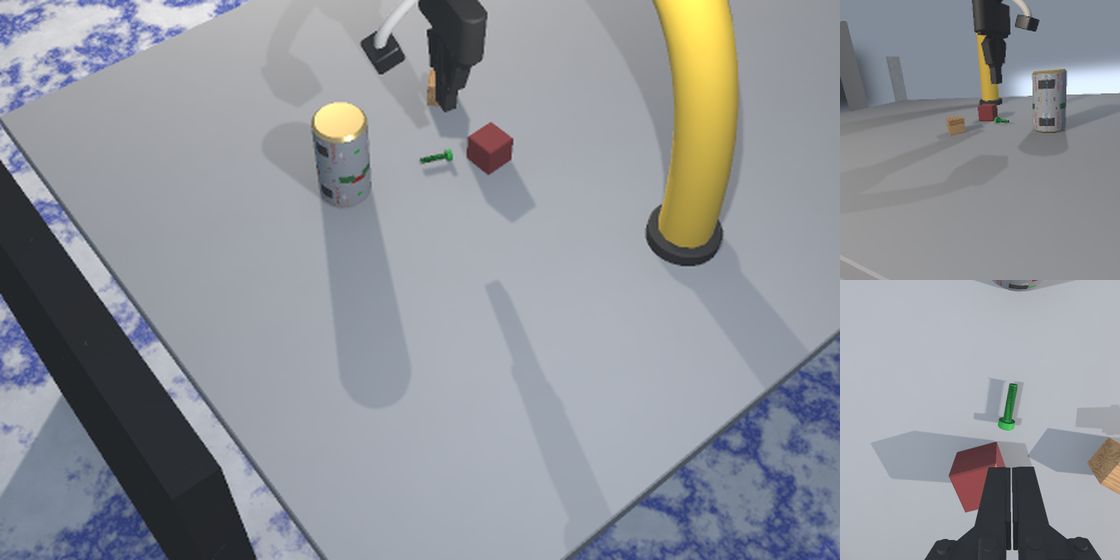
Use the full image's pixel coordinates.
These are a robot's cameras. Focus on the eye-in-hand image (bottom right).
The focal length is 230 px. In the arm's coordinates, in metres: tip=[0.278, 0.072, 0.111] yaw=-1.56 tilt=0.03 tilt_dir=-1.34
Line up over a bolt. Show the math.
Bolt: at (1007, 420)
Where the gripper would land: (1007, 418)
Offset right in the image: about 0.000 m
Offset up in the image: about -0.001 m
Image right, in the arm's axes = (cos(yaw), sin(yaw)) = (cos(-1.56), sin(-1.56)) = (0.011, -1.000)
Image up, in the arm's axes = (-sin(yaw), cos(yaw)) = (1.000, 0.011)
Move = offset right * image right + offset up * image up = 0.000 * (0.011, -1.000) + (-0.001) * (1.000, 0.011) = (-0.001, 0.000) m
Target = tip + move = (0.278, 0.072) + (-0.001, 0.000) = (0.277, 0.072) m
Distance to move = sqrt((-0.001)^2 + 0.000^2) = 0.001 m
Lined up before moving (within 0.02 m)? 0.001 < 0.02, so yes
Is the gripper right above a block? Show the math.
Block: at (974, 472)
Where the gripper would land: (1007, 418)
Offset right in the image: about -0.029 m
Offset up in the image: about -0.036 m
Image right, in the arm's axes = (cos(yaw), sin(yaw)) = (cos(-1.56), sin(-1.56)) = (0.011, -1.000)
Image up, in the arm's axes = (-sin(yaw), cos(yaw)) = (1.000, 0.011)
Move = offset right * image right + offset up * image up = -0.029 * (0.011, -1.000) + (-0.036) * (1.000, 0.011) = (-0.036, 0.029) m
Target = tip + move = (0.278, 0.072) + (-0.036, 0.029) = (0.242, 0.101) m
Distance to move = sqrt((-0.036)^2 + 0.029^2) = 0.046 m
Lined up (within 0.02 m)? 0.046 >= 0.02, so no
